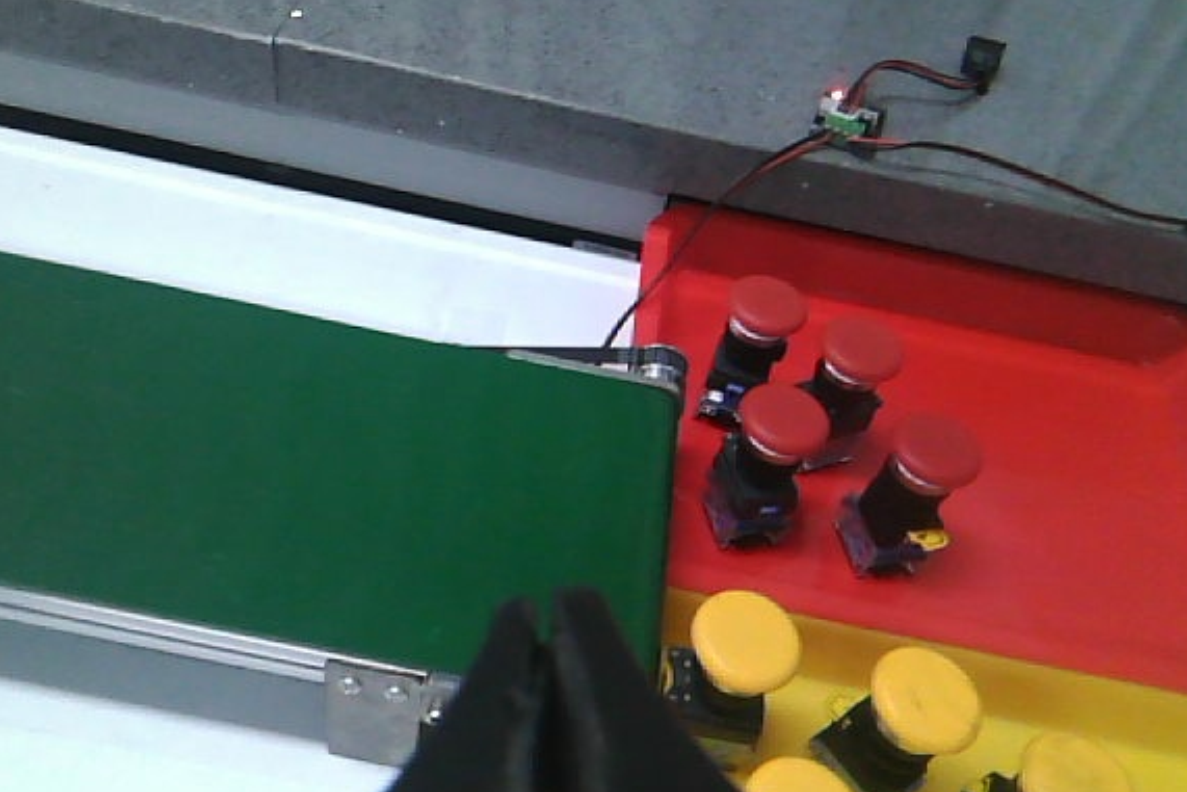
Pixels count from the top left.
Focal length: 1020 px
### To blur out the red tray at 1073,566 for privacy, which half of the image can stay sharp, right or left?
left

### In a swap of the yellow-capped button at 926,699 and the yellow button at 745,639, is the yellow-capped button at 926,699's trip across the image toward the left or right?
left

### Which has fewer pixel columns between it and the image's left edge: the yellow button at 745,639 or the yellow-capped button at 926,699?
the yellow button

